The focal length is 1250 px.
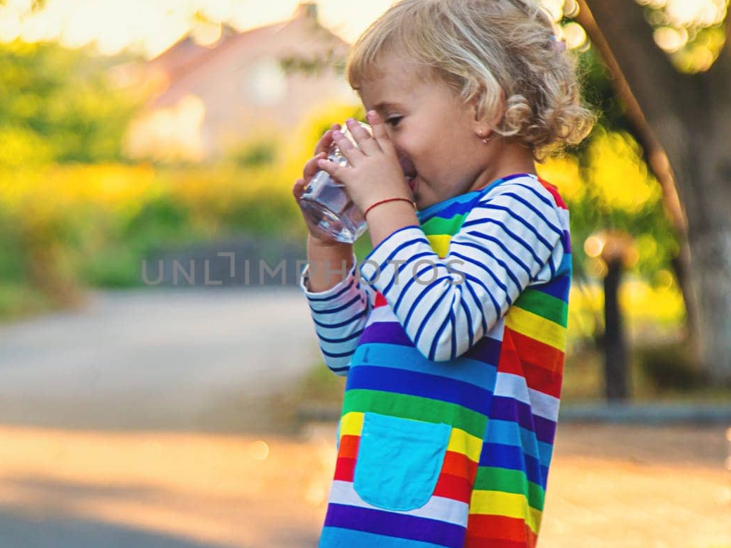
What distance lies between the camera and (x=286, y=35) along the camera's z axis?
23.9 metres

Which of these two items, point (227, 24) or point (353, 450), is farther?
point (227, 24)

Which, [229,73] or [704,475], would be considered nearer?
[704,475]

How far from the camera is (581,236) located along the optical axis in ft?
38.0

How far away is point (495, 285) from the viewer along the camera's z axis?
1.70 meters

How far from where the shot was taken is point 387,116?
1834 millimetres

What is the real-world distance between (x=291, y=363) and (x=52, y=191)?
875 cm

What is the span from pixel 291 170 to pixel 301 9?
84.1 feet

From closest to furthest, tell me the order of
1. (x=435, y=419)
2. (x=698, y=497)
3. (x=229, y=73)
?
1. (x=435, y=419)
2. (x=698, y=497)
3. (x=229, y=73)

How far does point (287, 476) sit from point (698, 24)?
6.31 meters

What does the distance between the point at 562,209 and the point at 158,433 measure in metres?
7.24

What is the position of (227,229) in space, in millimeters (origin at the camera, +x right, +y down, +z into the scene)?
(-3601, -1158, 32541)

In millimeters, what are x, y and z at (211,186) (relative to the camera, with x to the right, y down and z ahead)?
(-4096, -2321, 33105)

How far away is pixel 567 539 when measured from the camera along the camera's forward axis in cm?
547

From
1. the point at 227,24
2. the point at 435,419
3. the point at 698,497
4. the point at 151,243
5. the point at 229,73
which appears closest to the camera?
the point at 435,419

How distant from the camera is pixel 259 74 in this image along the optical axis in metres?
59.0

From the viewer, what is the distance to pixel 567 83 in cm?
189

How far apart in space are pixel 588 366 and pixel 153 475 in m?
5.94

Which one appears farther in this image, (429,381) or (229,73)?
(229,73)

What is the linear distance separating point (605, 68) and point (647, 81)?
996 millimetres

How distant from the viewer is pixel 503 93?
1.80 metres

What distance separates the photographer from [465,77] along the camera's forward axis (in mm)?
1780

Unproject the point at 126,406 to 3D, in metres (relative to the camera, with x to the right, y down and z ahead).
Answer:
(-1.94, 1.08, 10.12)
